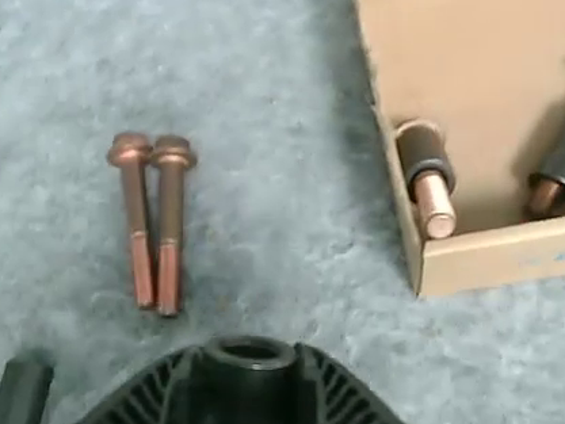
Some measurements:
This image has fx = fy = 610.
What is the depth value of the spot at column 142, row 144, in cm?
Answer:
Looks like 25.7cm.
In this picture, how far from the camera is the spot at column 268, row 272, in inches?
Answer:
Close to 9.5in.
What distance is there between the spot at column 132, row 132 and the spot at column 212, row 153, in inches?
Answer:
About 1.4in.
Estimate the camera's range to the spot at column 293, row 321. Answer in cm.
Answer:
I'd estimate 23.2cm.
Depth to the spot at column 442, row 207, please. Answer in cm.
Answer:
I'd estimate 19.6cm.
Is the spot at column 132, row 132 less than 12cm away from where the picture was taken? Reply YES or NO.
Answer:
NO
